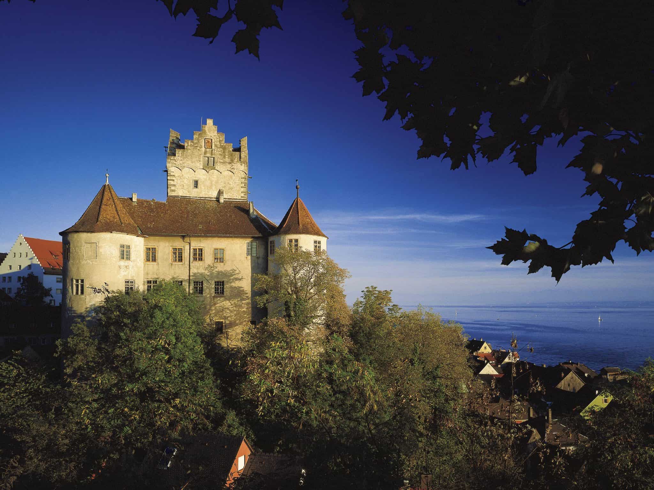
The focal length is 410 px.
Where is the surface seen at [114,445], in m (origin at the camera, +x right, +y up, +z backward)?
(-9.57, -9.02, -18.61)

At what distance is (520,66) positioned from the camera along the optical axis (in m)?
2.19

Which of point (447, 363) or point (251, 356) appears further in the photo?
point (447, 363)

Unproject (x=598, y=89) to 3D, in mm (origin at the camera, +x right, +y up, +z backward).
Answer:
(1470, 842, -2240)

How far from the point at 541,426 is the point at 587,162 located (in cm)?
3589

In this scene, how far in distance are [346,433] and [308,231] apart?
68.8 feet

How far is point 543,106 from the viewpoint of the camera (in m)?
1.75

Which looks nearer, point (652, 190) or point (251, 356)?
point (652, 190)

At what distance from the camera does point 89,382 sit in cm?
2133

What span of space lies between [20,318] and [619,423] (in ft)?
169

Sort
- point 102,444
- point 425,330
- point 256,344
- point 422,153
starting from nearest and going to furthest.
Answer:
point 422,153 < point 102,444 < point 256,344 < point 425,330

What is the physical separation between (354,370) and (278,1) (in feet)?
56.0

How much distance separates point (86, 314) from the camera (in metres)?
29.0

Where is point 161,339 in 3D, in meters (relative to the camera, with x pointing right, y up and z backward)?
(-8.69, -4.96, -21.75)

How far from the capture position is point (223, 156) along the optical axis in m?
39.8

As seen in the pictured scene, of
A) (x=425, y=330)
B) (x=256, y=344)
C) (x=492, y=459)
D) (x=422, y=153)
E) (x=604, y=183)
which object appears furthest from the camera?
(x=425, y=330)

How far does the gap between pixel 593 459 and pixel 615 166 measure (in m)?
17.0

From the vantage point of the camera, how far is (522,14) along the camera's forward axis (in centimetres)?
238

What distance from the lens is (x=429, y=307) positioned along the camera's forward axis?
39656 millimetres

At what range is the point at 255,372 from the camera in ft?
66.1

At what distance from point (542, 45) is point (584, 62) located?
606 mm

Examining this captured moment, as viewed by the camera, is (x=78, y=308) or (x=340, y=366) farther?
(x=78, y=308)

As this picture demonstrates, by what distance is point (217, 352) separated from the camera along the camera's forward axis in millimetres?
28516
